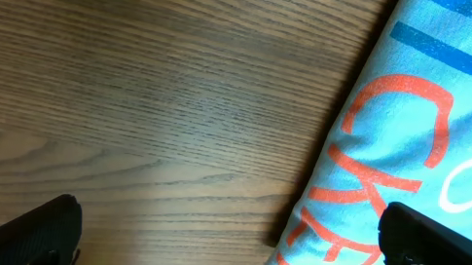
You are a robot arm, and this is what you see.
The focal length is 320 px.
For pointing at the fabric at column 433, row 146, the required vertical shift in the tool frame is down.
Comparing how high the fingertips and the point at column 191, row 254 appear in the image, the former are higher.
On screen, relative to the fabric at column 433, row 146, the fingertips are lower.
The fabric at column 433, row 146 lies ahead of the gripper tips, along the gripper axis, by 0.073 meters.
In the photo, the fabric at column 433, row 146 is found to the right of the gripper.
